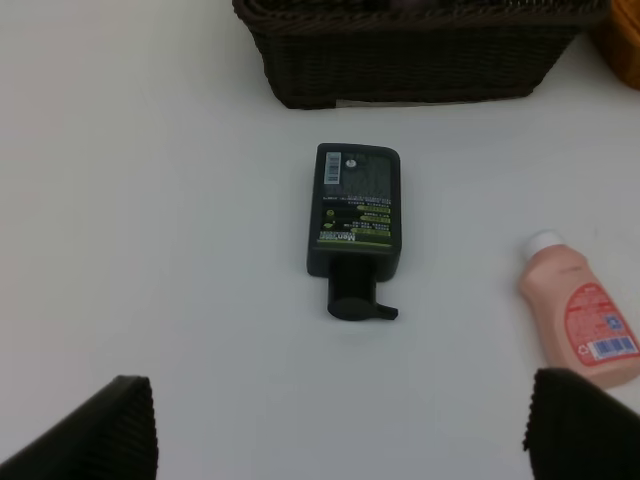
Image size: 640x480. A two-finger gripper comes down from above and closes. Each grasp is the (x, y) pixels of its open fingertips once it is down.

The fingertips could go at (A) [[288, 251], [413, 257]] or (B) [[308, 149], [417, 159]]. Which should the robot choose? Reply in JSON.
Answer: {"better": "A", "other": "slips"}

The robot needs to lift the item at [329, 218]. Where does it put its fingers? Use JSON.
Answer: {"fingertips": [[294, 230], [409, 239]]}

